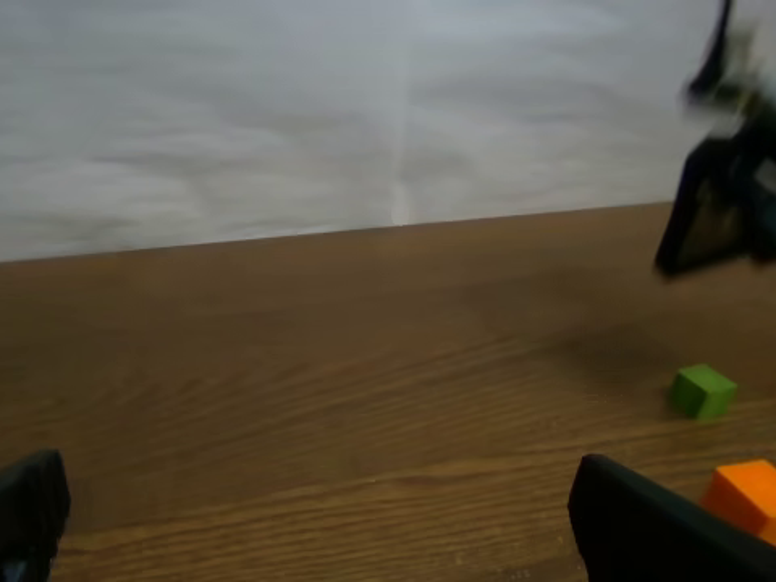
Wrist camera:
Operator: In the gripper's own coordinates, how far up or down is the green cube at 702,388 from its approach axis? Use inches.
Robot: down: 5.7 in
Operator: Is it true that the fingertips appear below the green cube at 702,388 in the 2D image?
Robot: yes
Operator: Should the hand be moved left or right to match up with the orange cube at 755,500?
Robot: right
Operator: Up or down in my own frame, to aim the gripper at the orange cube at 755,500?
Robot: down
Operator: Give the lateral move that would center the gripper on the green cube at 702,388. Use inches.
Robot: right: 10.0 in
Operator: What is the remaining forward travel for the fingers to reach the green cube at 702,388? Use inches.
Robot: roughly 9.3 in
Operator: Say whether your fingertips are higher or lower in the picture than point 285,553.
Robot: higher
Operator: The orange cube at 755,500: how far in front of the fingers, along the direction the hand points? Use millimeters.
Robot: roughly 97 mm
